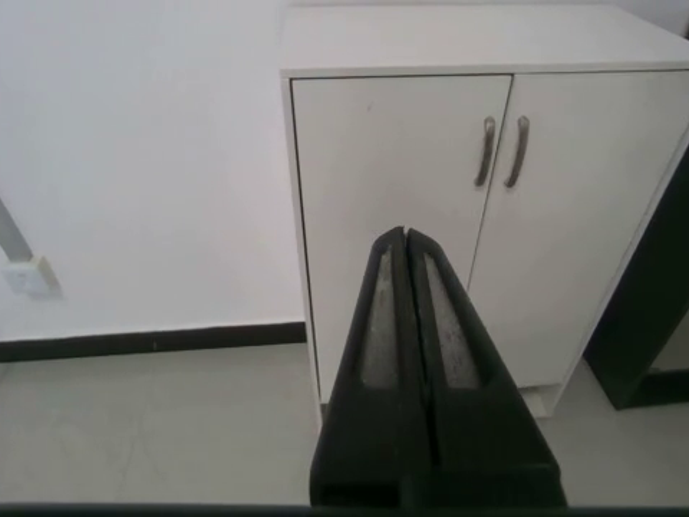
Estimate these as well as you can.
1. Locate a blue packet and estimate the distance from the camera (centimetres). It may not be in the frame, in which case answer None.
None
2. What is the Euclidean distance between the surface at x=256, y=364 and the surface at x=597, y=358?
85.3 centimetres
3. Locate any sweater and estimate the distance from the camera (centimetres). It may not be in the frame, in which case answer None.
None
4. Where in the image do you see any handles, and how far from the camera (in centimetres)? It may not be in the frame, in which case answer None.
x=521, y=150, 60.3 centimetres
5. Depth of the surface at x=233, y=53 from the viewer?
79.9 centimetres
